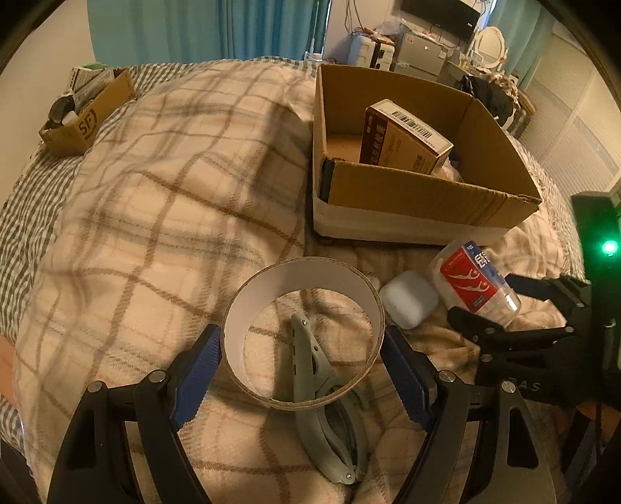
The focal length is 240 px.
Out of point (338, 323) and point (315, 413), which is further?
point (338, 323)

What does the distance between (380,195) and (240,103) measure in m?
0.204

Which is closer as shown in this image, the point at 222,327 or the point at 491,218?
the point at 222,327

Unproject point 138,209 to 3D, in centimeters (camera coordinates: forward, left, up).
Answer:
(13.9, 12.0, 3.8)

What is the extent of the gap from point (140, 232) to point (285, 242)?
0.116 m

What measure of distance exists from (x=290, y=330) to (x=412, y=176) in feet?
0.437

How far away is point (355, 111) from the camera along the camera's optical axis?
10.59 inches

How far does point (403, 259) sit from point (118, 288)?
0.239 m

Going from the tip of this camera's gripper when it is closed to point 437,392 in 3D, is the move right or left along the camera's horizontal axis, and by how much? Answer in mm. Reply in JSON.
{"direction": "right", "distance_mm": 47}

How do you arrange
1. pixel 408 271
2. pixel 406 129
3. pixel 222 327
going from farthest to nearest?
pixel 408 271
pixel 406 129
pixel 222 327

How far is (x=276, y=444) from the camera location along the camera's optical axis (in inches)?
4.07

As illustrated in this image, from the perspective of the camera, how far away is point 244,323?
0.132m

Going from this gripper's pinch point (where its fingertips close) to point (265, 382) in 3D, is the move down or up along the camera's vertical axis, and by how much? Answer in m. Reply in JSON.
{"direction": "down", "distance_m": 0.037}

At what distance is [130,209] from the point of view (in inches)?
5.34

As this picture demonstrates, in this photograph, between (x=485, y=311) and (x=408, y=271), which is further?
(x=408, y=271)

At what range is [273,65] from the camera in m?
0.300

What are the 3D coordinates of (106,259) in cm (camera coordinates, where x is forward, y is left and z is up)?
(11.4, 12.9, 0.1)

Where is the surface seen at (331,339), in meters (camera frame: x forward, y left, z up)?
(0.179, -0.020, -0.060)

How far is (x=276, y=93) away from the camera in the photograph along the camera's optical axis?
25.7 cm

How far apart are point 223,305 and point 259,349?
0.114ft

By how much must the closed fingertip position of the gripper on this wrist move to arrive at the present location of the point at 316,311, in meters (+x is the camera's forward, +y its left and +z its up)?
(0.059, -0.009, -0.005)

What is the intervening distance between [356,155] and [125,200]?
267 mm

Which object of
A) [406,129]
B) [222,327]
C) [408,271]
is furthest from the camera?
[408,271]

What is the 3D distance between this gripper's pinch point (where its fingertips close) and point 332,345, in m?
0.059

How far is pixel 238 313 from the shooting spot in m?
0.126

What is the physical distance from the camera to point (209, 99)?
22.4 cm

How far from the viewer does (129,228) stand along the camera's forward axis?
0.132 metres
